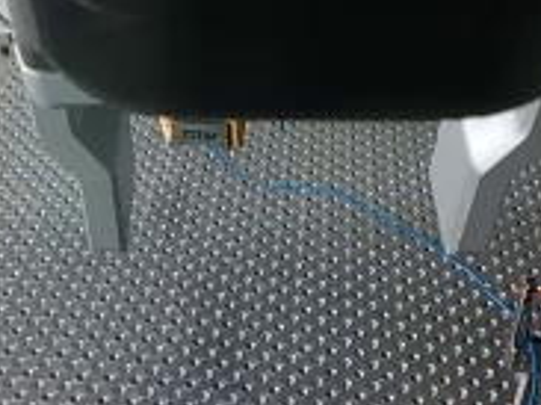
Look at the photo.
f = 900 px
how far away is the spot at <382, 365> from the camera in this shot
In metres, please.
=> Close to 0.662 m.
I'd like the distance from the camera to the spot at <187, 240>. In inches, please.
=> 30.2 in from the camera.
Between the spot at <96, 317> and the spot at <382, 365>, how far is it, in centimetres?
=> I get 22.2 cm.
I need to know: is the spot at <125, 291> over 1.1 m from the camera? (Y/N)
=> N
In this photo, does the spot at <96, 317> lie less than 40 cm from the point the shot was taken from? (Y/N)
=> N
